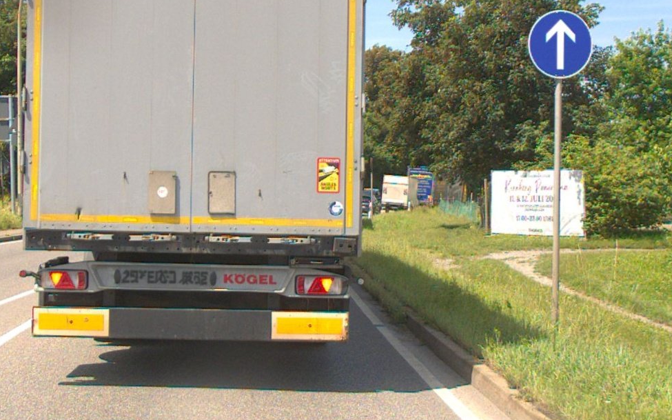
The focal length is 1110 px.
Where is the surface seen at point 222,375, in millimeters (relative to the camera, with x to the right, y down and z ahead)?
(-913, 1272, 8969)

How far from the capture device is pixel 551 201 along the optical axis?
3168cm

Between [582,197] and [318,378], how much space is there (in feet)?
75.8

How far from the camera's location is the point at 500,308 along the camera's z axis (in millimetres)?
11846

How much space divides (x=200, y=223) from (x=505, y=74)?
29242 mm

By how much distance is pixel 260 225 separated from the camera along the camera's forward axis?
8.21 meters

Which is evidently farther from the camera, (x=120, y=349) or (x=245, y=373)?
(x=120, y=349)

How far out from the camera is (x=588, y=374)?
25.8 feet

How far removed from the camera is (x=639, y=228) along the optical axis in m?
31.7

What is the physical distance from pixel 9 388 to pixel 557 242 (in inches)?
926

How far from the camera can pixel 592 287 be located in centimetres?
1939

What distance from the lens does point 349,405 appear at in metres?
7.95

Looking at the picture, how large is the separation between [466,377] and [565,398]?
227cm

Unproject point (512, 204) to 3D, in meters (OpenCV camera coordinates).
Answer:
(5.07, -0.15, 32.80)

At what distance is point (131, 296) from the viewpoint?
342 inches

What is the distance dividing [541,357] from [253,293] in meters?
2.22

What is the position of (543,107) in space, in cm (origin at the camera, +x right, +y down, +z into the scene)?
(650, -310, 3572)

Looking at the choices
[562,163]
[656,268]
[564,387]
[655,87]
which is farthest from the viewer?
[655,87]

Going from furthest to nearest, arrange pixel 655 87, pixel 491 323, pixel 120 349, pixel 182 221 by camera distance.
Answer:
pixel 655 87
pixel 491 323
pixel 120 349
pixel 182 221

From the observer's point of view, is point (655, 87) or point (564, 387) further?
point (655, 87)

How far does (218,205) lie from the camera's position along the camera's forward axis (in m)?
8.48

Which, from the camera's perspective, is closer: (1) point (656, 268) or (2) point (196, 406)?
(2) point (196, 406)

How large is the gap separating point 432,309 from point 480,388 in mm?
3293
